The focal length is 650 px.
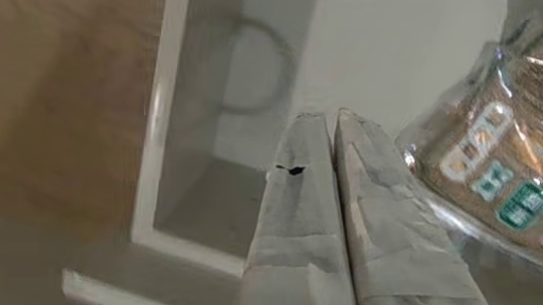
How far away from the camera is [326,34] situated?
0.56m

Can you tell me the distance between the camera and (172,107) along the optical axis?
452mm

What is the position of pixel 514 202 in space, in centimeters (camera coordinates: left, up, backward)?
(-19.8, -4.1, -52.4)

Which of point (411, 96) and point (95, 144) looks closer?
point (411, 96)

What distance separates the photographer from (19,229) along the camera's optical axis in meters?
1.20

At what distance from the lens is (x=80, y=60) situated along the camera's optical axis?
1.08m

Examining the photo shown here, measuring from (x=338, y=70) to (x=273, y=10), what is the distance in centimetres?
7.6

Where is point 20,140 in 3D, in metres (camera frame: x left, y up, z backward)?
(0.452, 0.021, -1.167)

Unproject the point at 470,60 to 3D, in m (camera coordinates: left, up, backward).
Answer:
(-0.167, 0.077, -0.542)

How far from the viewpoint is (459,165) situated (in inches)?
21.20

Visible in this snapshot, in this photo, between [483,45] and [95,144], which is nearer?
[483,45]

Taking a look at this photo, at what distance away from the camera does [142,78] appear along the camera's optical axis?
1.06 metres

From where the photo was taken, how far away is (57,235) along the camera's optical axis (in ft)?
3.94

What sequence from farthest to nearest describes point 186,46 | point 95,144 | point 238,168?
point 95,144 → point 238,168 → point 186,46

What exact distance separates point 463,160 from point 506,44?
100 mm

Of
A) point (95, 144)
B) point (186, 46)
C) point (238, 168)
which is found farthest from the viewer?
point (95, 144)

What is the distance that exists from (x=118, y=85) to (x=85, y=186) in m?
0.21

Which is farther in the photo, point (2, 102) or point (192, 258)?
point (2, 102)

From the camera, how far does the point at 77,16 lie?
106.0cm

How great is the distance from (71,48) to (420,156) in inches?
28.60

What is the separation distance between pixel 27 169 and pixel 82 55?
255 millimetres

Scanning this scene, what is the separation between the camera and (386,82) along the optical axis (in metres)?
0.56

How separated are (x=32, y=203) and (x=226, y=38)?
2.613 ft
